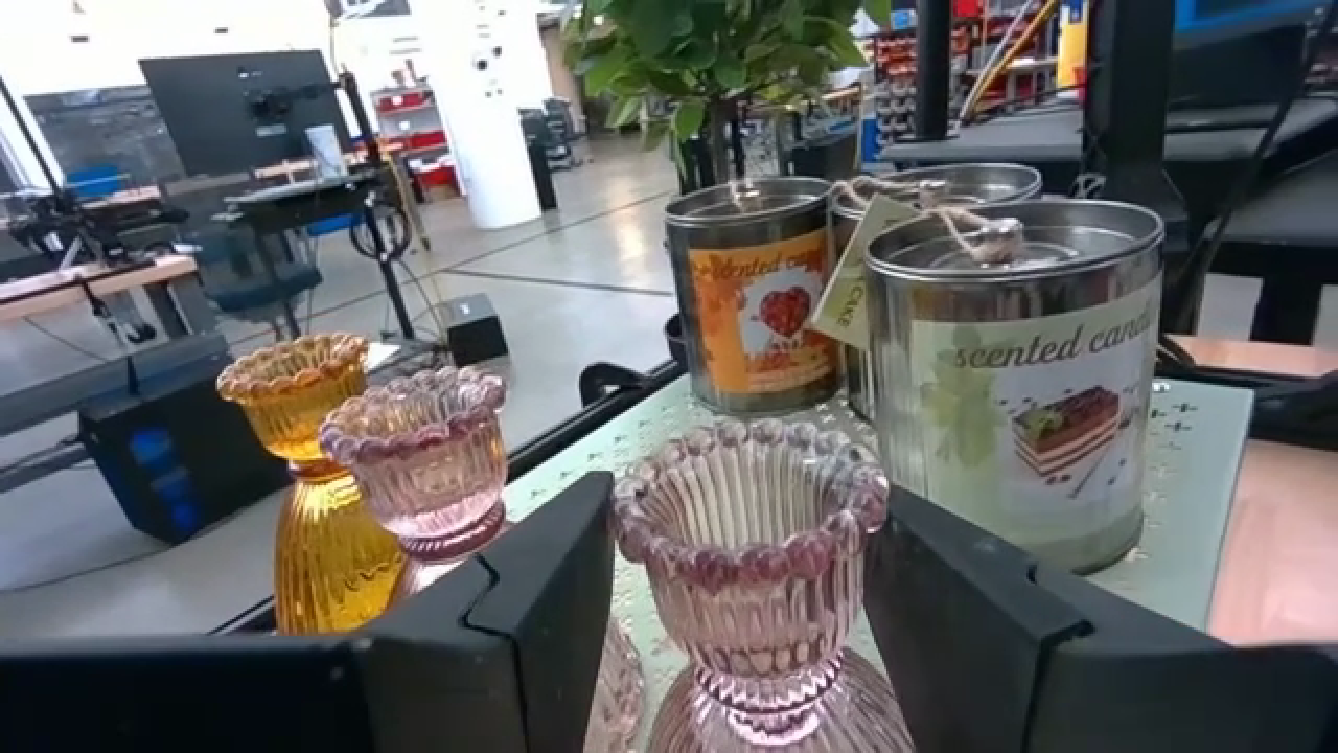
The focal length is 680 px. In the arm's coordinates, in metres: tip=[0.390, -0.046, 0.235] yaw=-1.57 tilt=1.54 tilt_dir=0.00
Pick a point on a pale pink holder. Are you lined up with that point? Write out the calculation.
Pale pink holder: pixel (757, 561)
Spot straight below the gripper: (737, 512)
Offset right in the image ≈ 0.001 m
Offset up in the image ≈ -0.023 m
Image right, in the arm's axes = (cos(yaw), sin(yaw)) = (cos(-1.57), sin(-1.57)) = (0.001, -1.000)
Image up, in the arm's axes = (-sin(yaw), cos(yaw)) = (1.000, 0.001)
Move = offset right × image right + offset up × image up = 0.001 × (0.001, -1.000) + (-0.023) × (1.000, 0.001) = (-0.023, -0.001) m
Target = tip + move = (0.390, -0.046) + (-0.023, -0.001) = (0.367, -0.047) m
Distance to move = √((-0.023)² + (-0.001)²) = 0.023 m
Lined up (within 0.02 m)? 0.023 ≥ 0.02, so no
